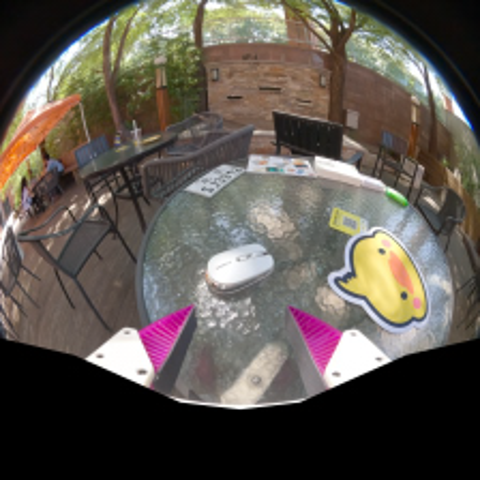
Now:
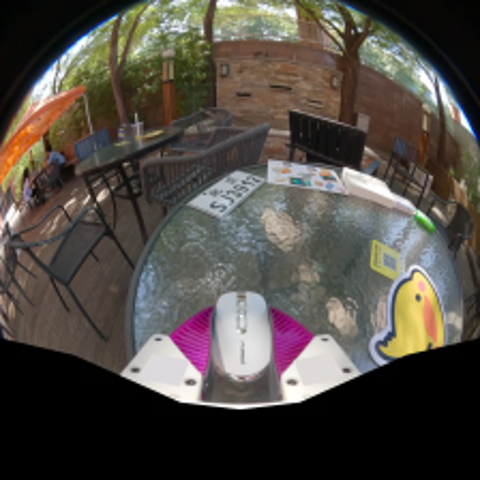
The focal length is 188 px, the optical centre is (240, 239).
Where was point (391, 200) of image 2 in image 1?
[358, 179]
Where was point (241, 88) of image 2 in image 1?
[231, 92]
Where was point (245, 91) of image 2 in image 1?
[236, 94]
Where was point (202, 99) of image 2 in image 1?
[194, 104]
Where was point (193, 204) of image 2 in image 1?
[187, 189]
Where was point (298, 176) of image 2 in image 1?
[274, 166]
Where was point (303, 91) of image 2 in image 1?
[292, 91]
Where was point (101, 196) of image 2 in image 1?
[102, 200]
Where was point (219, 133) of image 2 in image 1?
[211, 137]
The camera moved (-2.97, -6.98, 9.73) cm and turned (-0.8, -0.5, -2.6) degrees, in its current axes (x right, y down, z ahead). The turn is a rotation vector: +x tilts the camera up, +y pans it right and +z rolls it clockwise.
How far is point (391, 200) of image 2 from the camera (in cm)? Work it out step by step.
Match in image 1: (358, 179)
Lens distortion: too large to triangulate
Estimated depth ≈ 36.9 cm
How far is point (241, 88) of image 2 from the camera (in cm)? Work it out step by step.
Match in image 1: (231, 92)
Lens distortion: too large to triangulate
Estimated depth ≈ 286.4 cm
